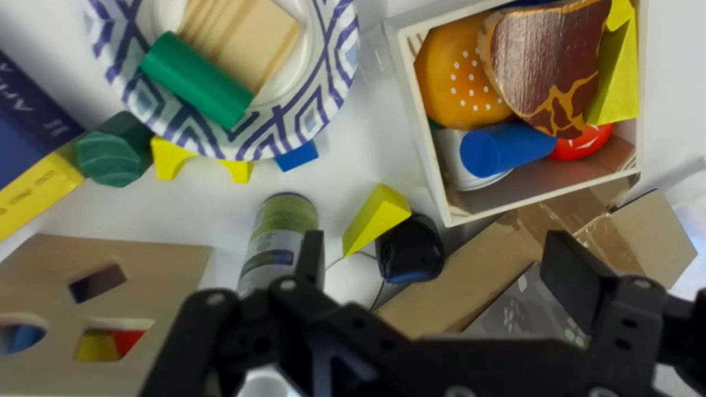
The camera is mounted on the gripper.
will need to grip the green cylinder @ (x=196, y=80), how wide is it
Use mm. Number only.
29

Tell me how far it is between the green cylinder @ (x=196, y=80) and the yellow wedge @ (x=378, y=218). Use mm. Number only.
148

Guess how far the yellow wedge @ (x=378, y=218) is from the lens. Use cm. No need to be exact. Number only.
29

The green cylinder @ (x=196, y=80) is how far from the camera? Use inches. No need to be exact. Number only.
9

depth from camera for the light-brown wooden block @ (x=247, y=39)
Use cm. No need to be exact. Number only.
26

